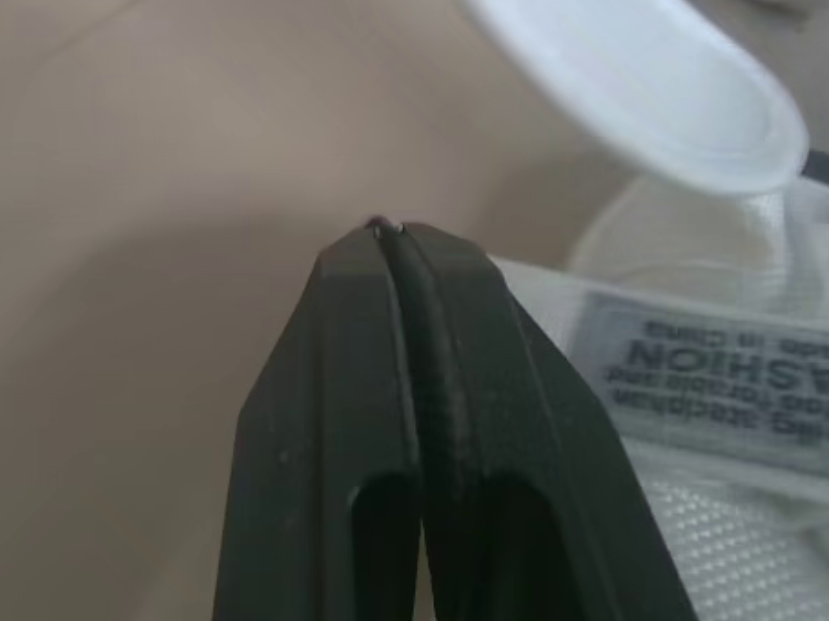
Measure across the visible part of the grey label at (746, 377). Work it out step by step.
True span: about 1.5 cm
Edges: (734, 457), (755, 322)
Span in pixels = sqrt((755 - 734)^2 + (457 - 322)^2) = 137 px
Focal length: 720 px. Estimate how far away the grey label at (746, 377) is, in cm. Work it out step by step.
Distance from the camera = focal length * true span / span in pixels = 720 * 1.5 / 137 = 7.9 cm
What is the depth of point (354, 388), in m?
0.061
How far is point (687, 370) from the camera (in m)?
0.080
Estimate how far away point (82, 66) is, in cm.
12.7
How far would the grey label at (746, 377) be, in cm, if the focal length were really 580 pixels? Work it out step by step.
Distance from the camera = focal length * true span / span in pixels = 580 * 1.5 / 137 = 6.4 cm
